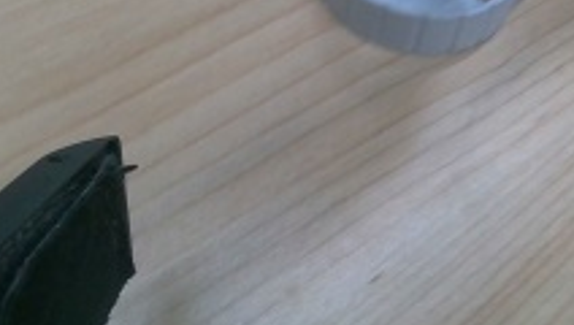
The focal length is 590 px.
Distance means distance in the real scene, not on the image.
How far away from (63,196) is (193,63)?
0.278 ft

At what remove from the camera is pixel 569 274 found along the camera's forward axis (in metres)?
0.131

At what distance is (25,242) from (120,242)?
0.022 m

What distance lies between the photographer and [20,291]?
65 mm

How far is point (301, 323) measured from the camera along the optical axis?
0.408 ft

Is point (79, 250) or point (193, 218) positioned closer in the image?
point (79, 250)

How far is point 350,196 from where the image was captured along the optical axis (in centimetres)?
13.8

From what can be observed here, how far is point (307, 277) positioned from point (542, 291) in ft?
0.172

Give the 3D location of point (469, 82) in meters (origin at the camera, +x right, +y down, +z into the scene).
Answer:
(0.049, -0.021, 0.153)

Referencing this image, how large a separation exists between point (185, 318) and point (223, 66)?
64 mm

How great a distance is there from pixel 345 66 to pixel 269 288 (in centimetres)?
6.2

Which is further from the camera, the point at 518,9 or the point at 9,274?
the point at 518,9

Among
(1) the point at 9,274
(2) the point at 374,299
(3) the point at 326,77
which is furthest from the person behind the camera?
(3) the point at 326,77

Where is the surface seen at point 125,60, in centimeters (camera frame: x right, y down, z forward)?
(-4.2, -2.7, 15.3)

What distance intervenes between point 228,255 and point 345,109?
47mm

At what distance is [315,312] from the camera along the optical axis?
0.126 m

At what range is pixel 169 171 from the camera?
0.139 m

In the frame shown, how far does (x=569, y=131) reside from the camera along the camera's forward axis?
147 mm

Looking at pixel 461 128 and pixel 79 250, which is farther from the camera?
pixel 461 128

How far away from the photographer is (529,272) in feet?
0.429

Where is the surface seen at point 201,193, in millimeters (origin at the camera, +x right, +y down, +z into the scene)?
(-19, 7, 137)

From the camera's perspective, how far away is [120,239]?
0.088 meters

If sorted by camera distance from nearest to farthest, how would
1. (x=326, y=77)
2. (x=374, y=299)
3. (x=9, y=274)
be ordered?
(x=9, y=274)
(x=374, y=299)
(x=326, y=77)
